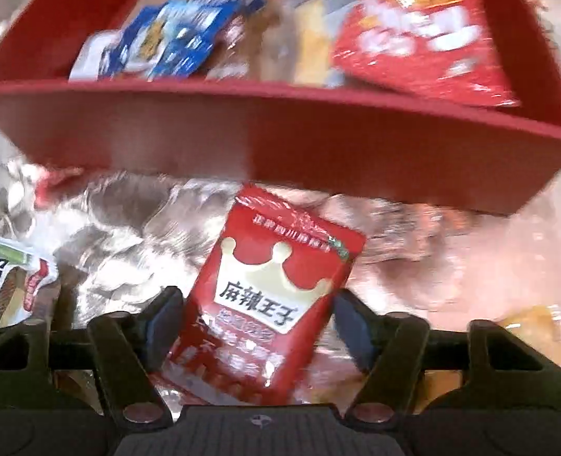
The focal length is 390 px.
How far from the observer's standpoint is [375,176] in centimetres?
16.4

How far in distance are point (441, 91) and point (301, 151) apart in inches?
2.45

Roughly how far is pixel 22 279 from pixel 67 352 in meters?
0.10

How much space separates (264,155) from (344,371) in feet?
0.32

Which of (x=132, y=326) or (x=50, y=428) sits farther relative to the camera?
(x=132, y=326)

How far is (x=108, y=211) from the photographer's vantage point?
0.613ft

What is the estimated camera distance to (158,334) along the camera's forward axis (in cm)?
10.6

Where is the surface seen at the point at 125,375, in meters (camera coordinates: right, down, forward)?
(-0.029, 0.029, 0.067)

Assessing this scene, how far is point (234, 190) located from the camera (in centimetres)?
18.8

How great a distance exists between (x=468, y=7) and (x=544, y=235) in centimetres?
12.1

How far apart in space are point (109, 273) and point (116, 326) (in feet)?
0.31

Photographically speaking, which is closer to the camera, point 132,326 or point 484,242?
point 132,326

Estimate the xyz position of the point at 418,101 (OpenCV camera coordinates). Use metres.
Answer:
(0.047, -0.042, 0.121)

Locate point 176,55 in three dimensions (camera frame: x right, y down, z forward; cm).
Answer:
(-5.3, -8.8, 18.1)

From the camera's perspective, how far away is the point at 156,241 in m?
0.18

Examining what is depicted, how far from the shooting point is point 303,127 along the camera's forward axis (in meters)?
0.14

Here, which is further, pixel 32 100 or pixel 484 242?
pixel 484 242

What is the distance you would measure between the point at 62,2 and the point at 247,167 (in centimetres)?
17.2

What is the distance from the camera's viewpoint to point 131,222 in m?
0.18

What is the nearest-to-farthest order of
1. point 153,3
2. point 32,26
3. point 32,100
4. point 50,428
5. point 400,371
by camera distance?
point 50,428 < point 400,371 < point 32,100 < point 32,26 < point 153,3

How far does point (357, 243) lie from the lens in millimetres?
167

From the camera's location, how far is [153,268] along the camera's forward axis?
175 mm

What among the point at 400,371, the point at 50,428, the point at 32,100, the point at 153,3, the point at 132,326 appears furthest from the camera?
the point at 153,3
